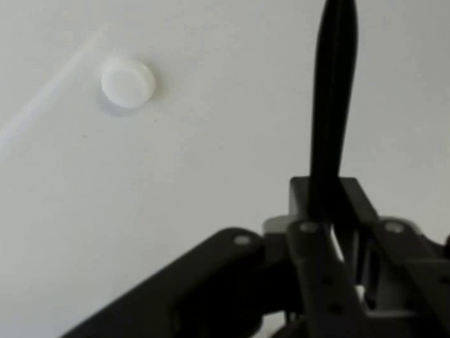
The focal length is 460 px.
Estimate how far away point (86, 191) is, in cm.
31.7
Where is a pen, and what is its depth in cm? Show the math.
Location: (334, 75)
Endpoints: (314, 92), (350, 96)
Span in pixels = sqrt((350 - 314)**2 + (96 - 92)**2) = 36 px
True span ~ 1.1 cm
Distance from the camera = focal length * true span / span in pixels = 460 * 1.1 / 36 = 14.1 cm
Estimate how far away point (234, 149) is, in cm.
28.1
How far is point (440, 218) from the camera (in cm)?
29.0
